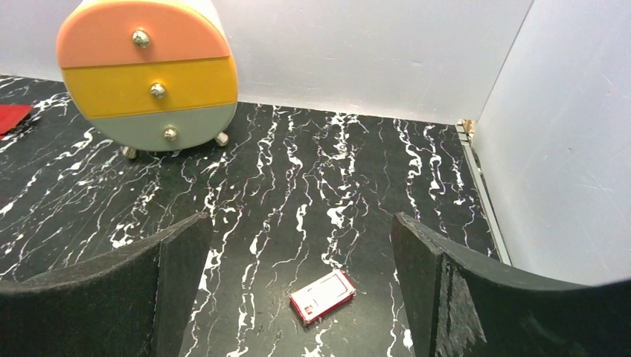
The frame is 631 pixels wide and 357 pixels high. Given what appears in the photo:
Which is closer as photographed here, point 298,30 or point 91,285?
point 91,285

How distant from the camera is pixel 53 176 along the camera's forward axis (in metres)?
0.514

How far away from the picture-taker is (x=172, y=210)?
0.480 meters

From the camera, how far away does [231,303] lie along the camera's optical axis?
1.267 feet

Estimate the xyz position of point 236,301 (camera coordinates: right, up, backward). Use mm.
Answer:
(-96, -144, -387)

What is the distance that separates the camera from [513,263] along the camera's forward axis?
478 millimetres

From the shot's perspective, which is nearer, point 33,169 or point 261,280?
point 261,280

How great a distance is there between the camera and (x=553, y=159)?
1.425ft

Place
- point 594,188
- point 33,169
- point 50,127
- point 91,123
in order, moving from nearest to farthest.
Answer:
point 594,188 < point 91,123 < point 33,169 < point 50,127

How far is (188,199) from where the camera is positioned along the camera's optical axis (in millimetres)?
497

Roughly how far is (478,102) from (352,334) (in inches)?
21.34

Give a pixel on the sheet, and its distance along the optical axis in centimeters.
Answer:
(11,117), 60.9 centimeters

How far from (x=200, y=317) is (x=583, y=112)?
0.523m

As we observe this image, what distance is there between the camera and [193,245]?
12.7 cm

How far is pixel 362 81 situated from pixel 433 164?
226 mm

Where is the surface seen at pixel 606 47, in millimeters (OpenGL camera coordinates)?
(336, 155, -370)

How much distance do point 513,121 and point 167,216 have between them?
1.905ft

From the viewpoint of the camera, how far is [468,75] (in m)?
0.632
